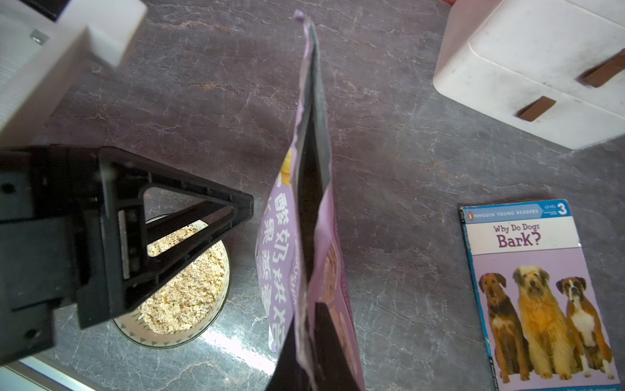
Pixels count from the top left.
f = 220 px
Q: Along the viewing direction, how far away is the spot at 336,128?
A: around 33.4 cm
Q: Depth difference? the spot at 486,281 vs. the spot at 86,299.
A: around 21.2 cm
Q: Give me the range from the camera to the oats at 182,294.
A: around 22.3 cm
Q: At what distance from the camera does the breakfast bowl at 169,341 appear?
A: around 20.6 cm
